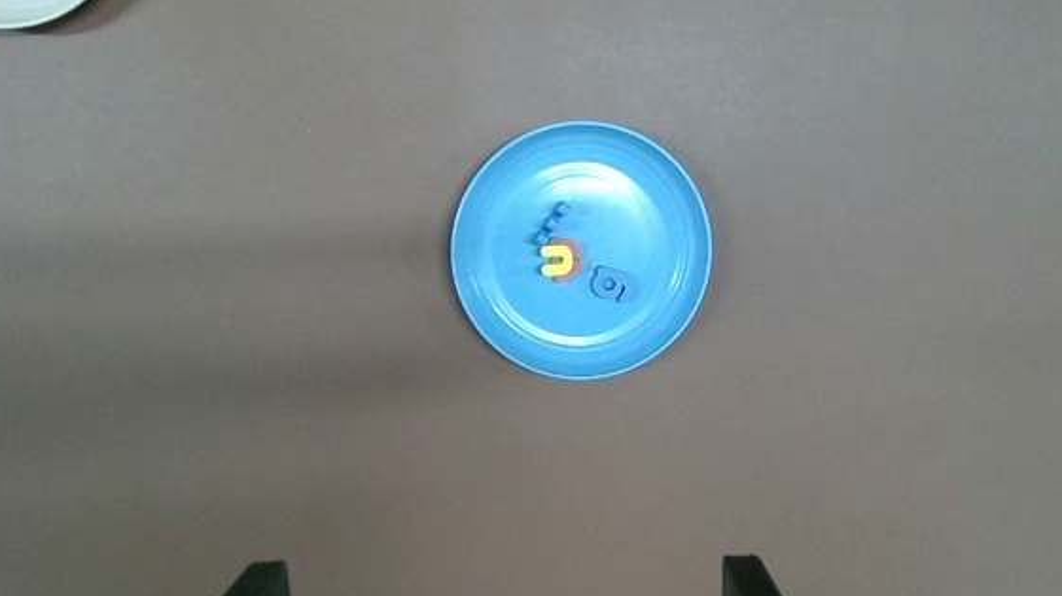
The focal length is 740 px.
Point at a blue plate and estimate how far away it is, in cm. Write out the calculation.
Location: (580, 231)
Endpoints: (490, 342), (673, 159)
Span in the image = √((673 − 490)² + (342 − 159)²) = 259 px
Physical span ≈ 19.7 cm
Depth = focal length × physical span ÷ span in the image = 740 × 19.7 ÷ 259 = 56.3 cm
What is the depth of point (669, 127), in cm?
56.0
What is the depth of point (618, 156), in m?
0.56
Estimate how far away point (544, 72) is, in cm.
54.9
